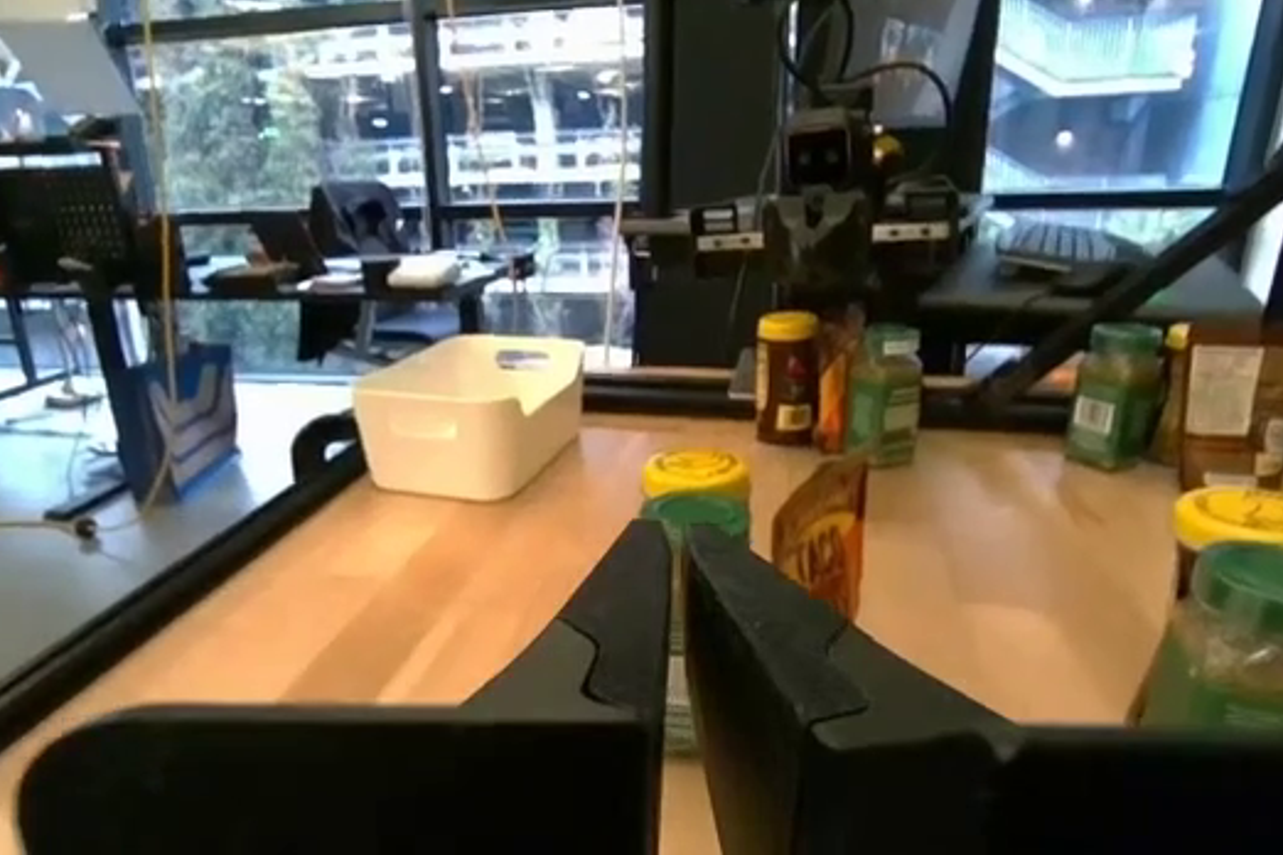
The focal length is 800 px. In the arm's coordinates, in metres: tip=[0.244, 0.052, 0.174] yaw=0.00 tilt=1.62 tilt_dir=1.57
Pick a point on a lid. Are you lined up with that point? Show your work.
Lid: pixel (1279, 593)
Going straight down, the gripper lands: below the image
Offset right in the image ≈ 0.208 m
Offset up in the image ≈ 0.122 m
Image right, in the arm's axes = (cos(yaw), sin(yaw)) = (cos(0.00), sin(0.00)) = (1.000, 0.000)
Image up, in the arm's axes = (-sin(yaw), cos(yaw)) = (0.000, 1.000)
Move = offset right × image right + offset up × image up = 0.208 × (1.000, 0.000) + 0.122 × (0.000, 1.000) = (0.208, 0.122) m
New position = tip + move = (0.244, 0.052) + (0.208, 0.122) = (0.452, 0.174) m
Distance to move = √(0.208² + 0.122²) = 0.241 m
Lined up (within 0.02 m)? 0.241 ≥ 0.02, so no
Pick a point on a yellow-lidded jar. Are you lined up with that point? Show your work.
Yellow-lidded jar: pixel (706, 472)
Going straight down, the gripper lands: below the image
Offset right in the image ≈ 0.043 m
Offset up in the image ≈ 0.228 m
Image right, in the arm's axes = (cos(yaw), sin(yaw)) = (cos(0.00), sin(0.00)) = (1.000, 0.000)
Image up, in the arm's axes = (-sin(yaw), cos(yaw)) = (0.000, 1.000)
Move = offset right × image right + offset up × image up = 0.043 × (1.000, 0.000) + 0.228 × (0.000, 1.000) = (0.043, 0.228) m
New position = tip + move = (0.244, 0.052) + (0.043, 0.228) = (0.287, 0.280) m
Distance to move = √(0.043² + 0.228²) = 0.232 m
Lined up (within 0.02 m)? 0.232 ≥ 0.02, so no
